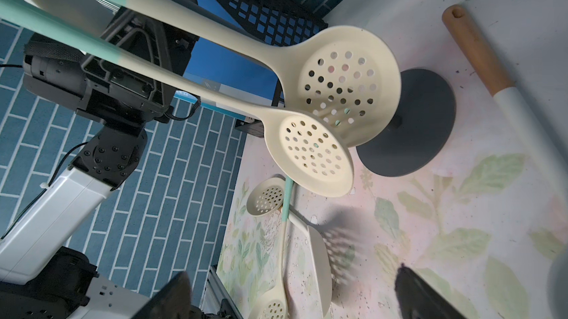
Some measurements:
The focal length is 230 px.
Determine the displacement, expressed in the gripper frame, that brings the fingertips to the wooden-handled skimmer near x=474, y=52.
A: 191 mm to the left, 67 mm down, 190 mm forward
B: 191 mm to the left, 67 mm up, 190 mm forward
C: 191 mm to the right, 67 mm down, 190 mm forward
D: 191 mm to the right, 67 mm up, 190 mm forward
D

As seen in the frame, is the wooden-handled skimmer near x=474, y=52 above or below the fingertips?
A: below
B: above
B

